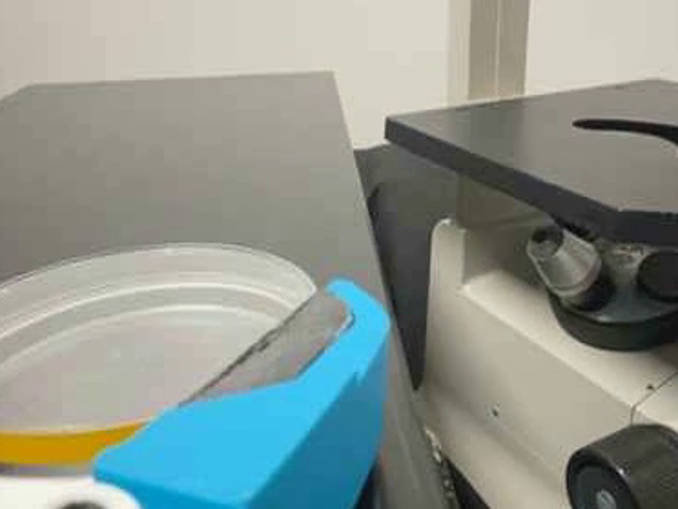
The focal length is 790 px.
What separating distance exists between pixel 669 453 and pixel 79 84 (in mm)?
520

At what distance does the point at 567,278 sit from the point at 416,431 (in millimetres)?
162

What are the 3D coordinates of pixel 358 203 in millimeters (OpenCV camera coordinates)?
(8, -22, 339)

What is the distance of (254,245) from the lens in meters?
0.297

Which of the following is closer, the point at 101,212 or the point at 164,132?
the point at 101,212

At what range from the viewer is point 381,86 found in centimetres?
96.3

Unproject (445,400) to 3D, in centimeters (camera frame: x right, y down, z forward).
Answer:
(5.9, 8.0, 43.7)

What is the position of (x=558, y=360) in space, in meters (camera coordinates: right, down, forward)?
(0.095, 0.046, 0.342)

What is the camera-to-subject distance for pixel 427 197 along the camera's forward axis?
73.7 cm

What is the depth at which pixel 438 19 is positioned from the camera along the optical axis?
932mm

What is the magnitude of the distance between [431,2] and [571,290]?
672mm

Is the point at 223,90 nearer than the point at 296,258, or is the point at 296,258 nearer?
the point at 296,258

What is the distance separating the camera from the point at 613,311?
32.8 centimetres

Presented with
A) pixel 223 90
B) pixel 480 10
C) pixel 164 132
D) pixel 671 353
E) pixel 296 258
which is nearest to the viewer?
pixel 296 258

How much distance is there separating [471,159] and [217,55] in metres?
0.698

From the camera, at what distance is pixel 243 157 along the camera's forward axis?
16.26 inches

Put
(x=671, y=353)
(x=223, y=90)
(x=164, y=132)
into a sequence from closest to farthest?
(x=671, y=353), (x=164, y=132), (x=223, y=90)

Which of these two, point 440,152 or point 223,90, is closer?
point 440,152

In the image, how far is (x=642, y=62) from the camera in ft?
2.854

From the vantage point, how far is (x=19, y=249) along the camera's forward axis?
1.008 feet

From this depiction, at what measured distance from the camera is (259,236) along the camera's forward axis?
12.09 inches

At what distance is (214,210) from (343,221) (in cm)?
5.8

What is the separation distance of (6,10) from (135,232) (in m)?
0.747
